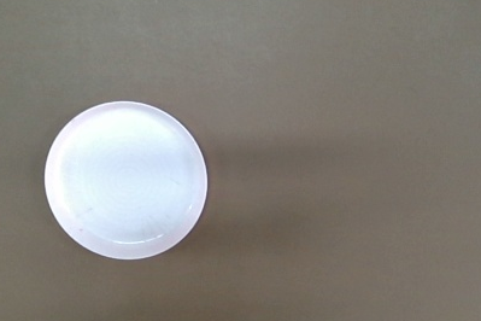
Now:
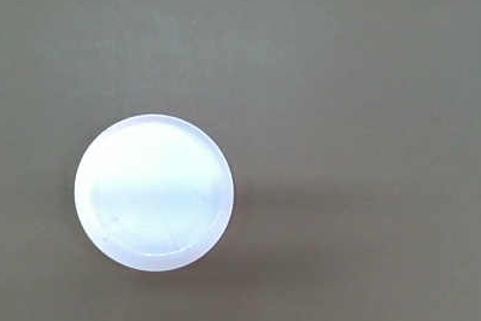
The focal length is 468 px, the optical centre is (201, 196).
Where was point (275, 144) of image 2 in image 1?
[247, 124]
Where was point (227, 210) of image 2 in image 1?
[201, 195]
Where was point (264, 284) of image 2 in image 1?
[244, 265]
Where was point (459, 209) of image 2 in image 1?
[437, 179]
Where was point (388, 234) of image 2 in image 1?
[366, 208]
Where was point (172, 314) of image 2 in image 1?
[155, 299]
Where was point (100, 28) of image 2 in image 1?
[58, 13]
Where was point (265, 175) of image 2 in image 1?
[239, 156]
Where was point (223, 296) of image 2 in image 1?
[204, 279]
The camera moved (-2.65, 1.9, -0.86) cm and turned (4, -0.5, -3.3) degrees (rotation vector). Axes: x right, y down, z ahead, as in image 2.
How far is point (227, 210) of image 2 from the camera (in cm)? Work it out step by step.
Match in image 1: (201, 195)
Lens distortion: small
Corrected for the turn = (201, 195) rotated by (-4, 0.5, 3.3) degrees = (204, 228)
Disparity in x = 204 − 227 = -23 px
Pixels from centre = 204 − 201 = 3 px
Depth = (focal length × move right − pixels from centre × move ahead) ÷ disparity = (468 × (-2.65) − 3 × (-0.86)) ÷ (-23) = (-1240.2 − (-2.58)) ÷ (-23) = -1237.62 ÷ (-23) = 53.8 cm
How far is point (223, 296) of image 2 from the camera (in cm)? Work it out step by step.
Match in image 1: (204, 279)
Lens distortion: small
Corrected for the turn = (204, 279) rotated by (-4, 0.5, 3.3) degrees = (202, 313)
Disparity in x = 202 − 223 = -21 px
Pixels from centre = 202 − 201 = 1 px
Depth = (focal length × move right − pixels from centre × move ahead) ÷ disparity = (468 × (-2.65) − 1 × (-0.86)) ÷ (-21) = (-1240.2 − (-0.86)) ÷ (-21) = -1239.34 ÷ (-21) = 59.0 cm
